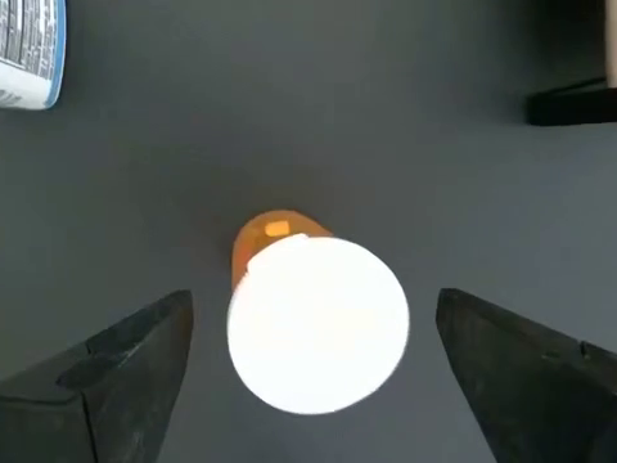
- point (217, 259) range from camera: 157 millimeters
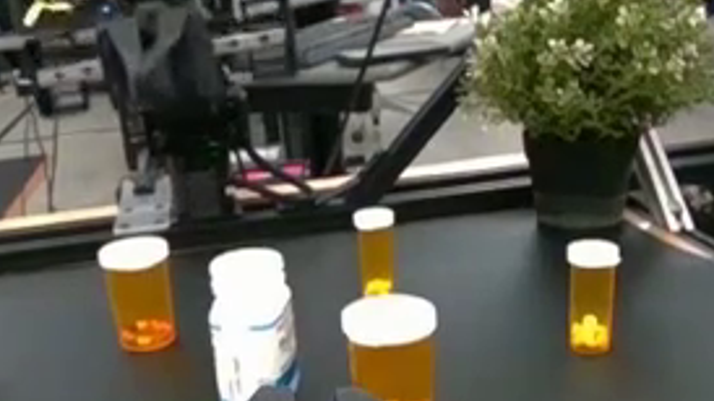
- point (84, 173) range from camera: 3626 millimeters
